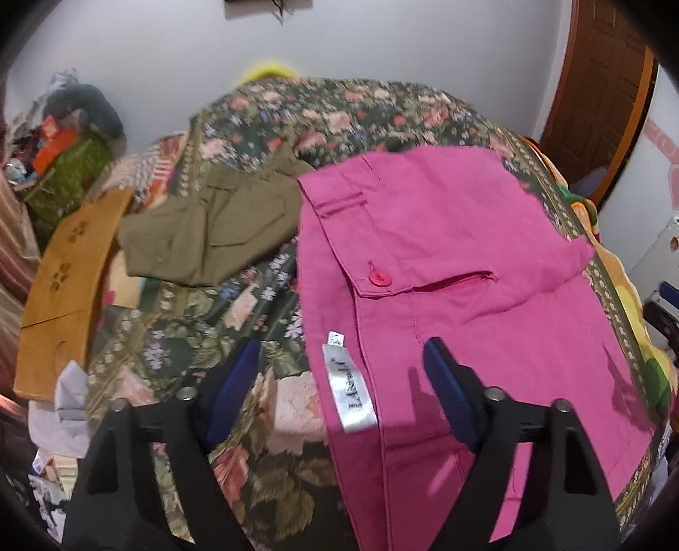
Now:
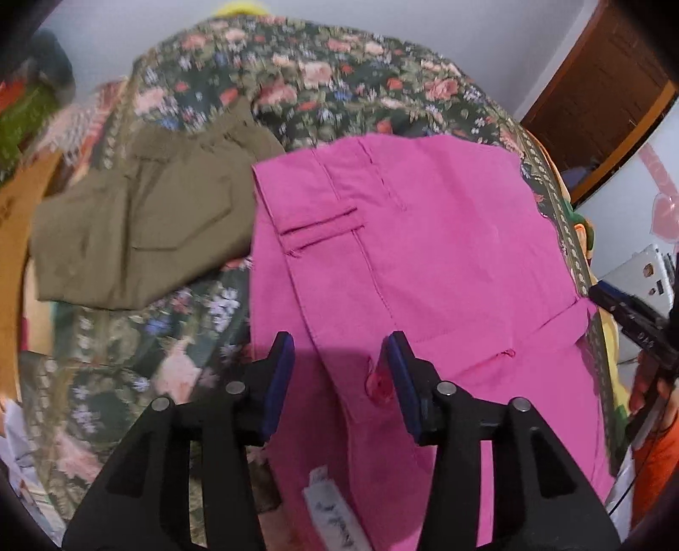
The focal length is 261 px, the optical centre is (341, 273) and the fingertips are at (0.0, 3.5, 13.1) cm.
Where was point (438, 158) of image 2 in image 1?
[420, 160]
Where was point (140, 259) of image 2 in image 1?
[217, 252]
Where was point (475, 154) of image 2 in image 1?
[451, 153]
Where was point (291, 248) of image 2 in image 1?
[322, 213]
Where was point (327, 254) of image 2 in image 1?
[344, 216]
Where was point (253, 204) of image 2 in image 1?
[299, 207]
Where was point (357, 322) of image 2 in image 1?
[363, 247]
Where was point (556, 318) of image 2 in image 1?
[542, 259]
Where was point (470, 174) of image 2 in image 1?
[447, 167]
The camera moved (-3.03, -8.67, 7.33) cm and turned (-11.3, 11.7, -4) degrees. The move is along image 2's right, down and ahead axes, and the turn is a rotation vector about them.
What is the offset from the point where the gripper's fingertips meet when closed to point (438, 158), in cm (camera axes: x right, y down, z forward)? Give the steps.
In image 1: (420, 160)
Lens distortion: large, but it has little effect on this depth
Corrected for the turn = (420, 160) rotated by (11.3, -11.7, 4) degrees = (380, 104)
Shift in x = 380 - 438 = -58 px
Pixels from centre = 380 - 341 = 39 px
Depth = (focal length * move right - pixels from centre * move ahead) / shift = (261 * (-3.03) - 39 * 7.33) / (-58) = (-790.83 - 285.87) / (-58) = -1076.7 / (-58) = 18.6 cm
Right of the camera: about 7.8 cm
Down from the camera: about -9.2 cm
From the fingertips = (right, down, depth) - fingertips = (7.8, -9.2, 18.6) - (0.0, 3.5, 13.1) = (7.8, -12.7, 5.5) cm
Between the fingers? no
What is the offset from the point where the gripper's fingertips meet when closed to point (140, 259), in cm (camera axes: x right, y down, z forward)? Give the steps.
In image 1: (217, 252)
Lens distortion: large, but it has little effect on this depth
Corrected for the turn = (217, 252) rotated by (11.3, -11.7, 4) degrees = (140, 179)
Shift in y = 179 - 259 = -80 px
Pixels from centre = 179 - 273 = -94 px
Depth = (focal length * move down - pixels from centre * move ahead) / shift = (261 * (-8.67) - (-94) * 7.33) / (-80) = (-2262.87 - (-689.02)) / (-80) = -1573.85 / (-80) = 19.7 cm
Right of the camera: about -19.4 cm
Down from the camera: about -1.3 cm
From the fingertips = (right, down, depth) - fingertips = (-19.4, -1.3, 19.7) - (0.0, 3.5, 13.1) = (-19.4, -4.8, 6.6) cm
Between the fingers? no
